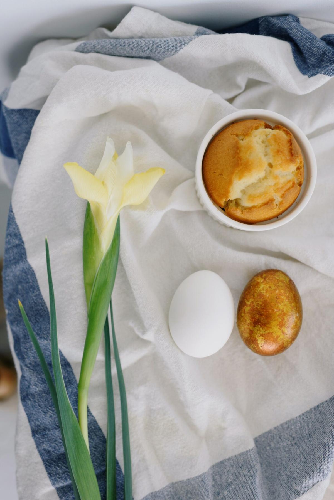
The white egg near x=201, y=314 — depth? No need to be exact.
15 inches
How far off is the golden painted egg near x=269, y=313 from the white ceramic ramekin near x=307, y=170? No need to be exact.
4 inches
the depth at the golden painted egg near x=269, y=313? No need to be exact.
14 inches
